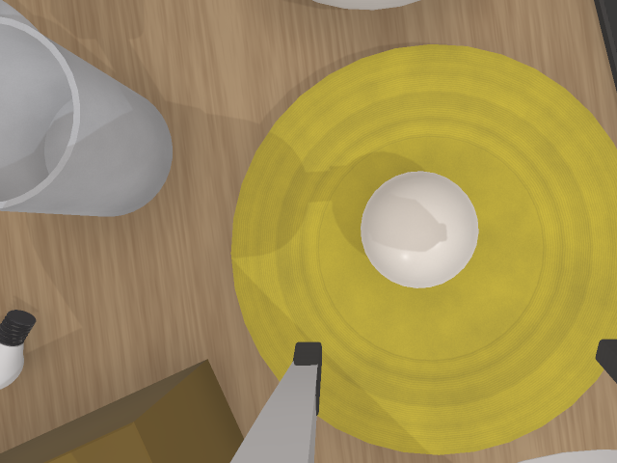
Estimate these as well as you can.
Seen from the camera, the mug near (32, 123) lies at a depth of 293 mm.
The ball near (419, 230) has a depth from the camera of 213 mm.
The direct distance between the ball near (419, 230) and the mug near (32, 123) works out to 253 mm.
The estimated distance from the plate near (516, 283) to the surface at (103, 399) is 286 mm.
